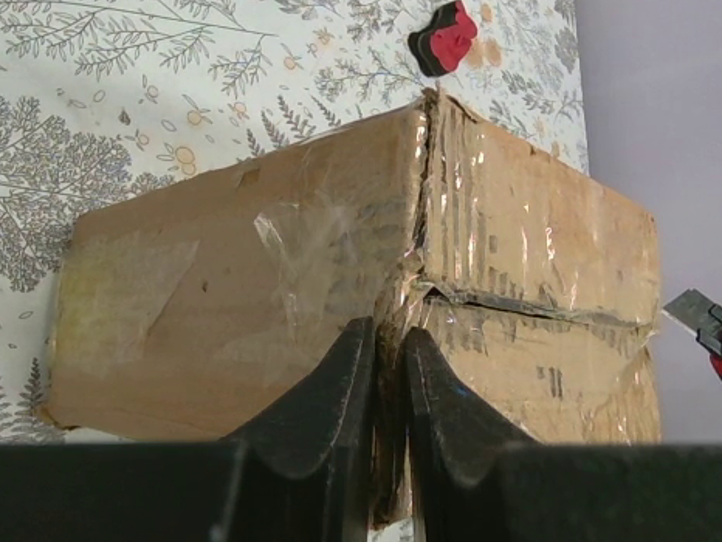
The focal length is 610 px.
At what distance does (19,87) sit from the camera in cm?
28.9

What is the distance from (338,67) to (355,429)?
393 mm

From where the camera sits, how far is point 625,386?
0.22 metres

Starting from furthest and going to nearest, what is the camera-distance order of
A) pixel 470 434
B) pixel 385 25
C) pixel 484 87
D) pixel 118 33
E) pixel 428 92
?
pixel 484 87, pixel 385 25, pixel 118 33, pixel 428 92, pixel 470 434

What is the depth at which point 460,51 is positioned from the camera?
0.51m

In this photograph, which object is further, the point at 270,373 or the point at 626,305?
the point at 626,305

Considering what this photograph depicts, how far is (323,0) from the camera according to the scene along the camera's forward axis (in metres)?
0.43

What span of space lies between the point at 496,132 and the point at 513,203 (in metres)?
0.02

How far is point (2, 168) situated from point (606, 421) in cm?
27.8

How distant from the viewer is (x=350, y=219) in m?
0.16

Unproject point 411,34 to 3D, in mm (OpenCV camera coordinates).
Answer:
(42, -197, 502)

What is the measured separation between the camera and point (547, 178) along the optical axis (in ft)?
0.62

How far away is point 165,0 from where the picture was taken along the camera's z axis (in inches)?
13.59

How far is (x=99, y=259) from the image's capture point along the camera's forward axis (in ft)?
0.86

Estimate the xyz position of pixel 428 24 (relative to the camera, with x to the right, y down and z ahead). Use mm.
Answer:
(59, -214, 522)

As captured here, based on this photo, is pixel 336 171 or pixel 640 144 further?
pixel 640 144

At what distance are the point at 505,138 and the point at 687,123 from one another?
642mm

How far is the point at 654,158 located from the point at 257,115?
0.55m

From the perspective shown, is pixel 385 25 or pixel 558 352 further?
pixel 385 25

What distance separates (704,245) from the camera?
0.69 metres

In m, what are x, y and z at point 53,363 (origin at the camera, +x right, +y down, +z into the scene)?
(-0.138, 0.041, 0.280)

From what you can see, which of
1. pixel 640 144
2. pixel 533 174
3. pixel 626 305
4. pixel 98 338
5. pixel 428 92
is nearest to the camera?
pixel 428 92

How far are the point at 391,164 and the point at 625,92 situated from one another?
712 millimetres
